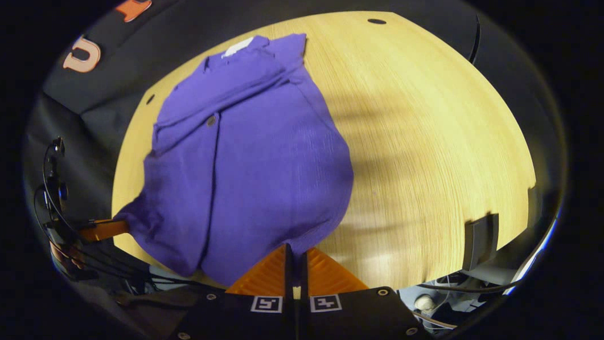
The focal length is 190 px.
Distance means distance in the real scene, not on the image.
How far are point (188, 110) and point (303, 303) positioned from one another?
0.383 m

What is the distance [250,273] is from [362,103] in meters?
0.248

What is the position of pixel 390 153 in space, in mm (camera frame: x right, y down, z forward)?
(103, -22, 196)

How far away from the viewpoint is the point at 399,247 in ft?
0.527

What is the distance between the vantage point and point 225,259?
0.193 meters

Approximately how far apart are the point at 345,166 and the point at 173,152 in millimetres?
290

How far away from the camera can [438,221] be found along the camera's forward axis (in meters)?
0.156

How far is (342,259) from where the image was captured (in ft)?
0.565

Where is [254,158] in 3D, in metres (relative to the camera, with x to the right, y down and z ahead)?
(-0.062, -0.018, 0.232)

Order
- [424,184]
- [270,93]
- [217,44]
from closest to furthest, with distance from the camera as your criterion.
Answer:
1. [424,184]
2. [270,93]
3. [217,44]

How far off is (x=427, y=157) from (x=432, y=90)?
0.134 m

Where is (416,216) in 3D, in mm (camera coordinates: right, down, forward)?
(126, 56, 166)

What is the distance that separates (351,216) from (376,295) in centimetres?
12.3

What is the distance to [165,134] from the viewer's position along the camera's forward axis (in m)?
0.298

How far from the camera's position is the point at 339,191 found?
0.195m

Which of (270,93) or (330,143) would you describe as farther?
(270,93)

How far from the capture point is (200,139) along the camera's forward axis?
0.265 m

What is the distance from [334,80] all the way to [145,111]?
66.0cm

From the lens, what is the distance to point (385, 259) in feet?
0.525

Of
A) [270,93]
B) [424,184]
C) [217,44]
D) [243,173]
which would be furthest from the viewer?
[217,44]

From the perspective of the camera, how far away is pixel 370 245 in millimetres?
170

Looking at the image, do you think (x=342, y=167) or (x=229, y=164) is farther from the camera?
(x=229, y=164)

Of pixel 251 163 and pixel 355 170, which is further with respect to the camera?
pixel 251 163
